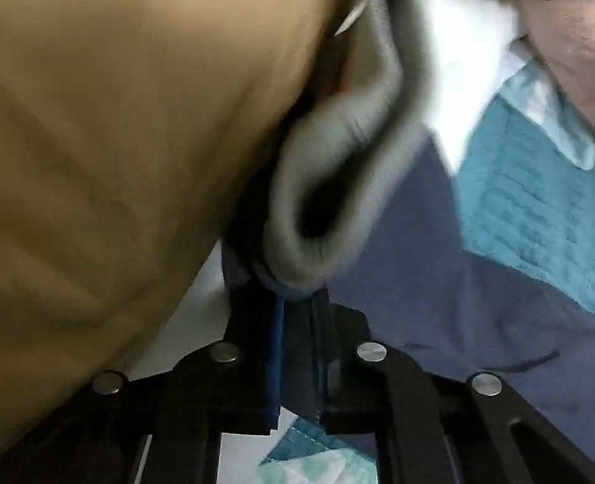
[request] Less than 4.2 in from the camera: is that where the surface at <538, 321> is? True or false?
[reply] False
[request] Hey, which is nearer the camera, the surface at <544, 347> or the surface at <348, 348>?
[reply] The surface at <348, 348>
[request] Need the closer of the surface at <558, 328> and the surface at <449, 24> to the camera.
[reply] The surface at <449, 24>
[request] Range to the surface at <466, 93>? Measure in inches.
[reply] 8.2 in
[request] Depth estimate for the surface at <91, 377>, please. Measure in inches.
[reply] 3.1 in
